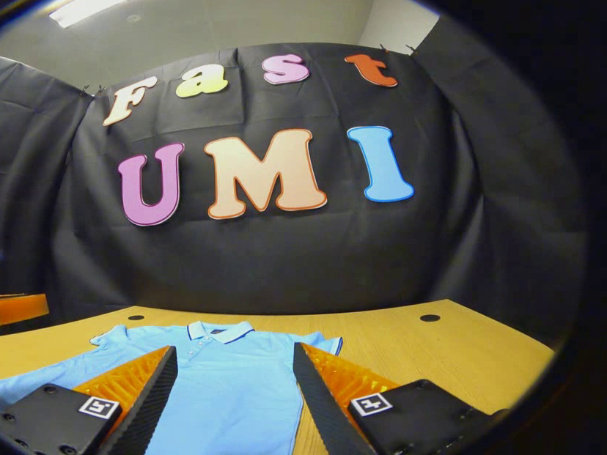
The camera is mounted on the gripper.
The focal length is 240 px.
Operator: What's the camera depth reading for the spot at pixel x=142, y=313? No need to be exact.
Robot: 59 centimeters
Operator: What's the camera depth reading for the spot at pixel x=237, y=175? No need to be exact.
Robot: 71 centimeters
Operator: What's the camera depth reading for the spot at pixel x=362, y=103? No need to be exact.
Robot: 79 centimeters
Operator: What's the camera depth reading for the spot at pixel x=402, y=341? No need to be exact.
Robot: 41 centimeters
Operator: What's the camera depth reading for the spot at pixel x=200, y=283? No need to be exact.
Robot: 68 centimeters
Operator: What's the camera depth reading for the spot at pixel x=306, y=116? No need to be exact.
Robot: 77 centimeters
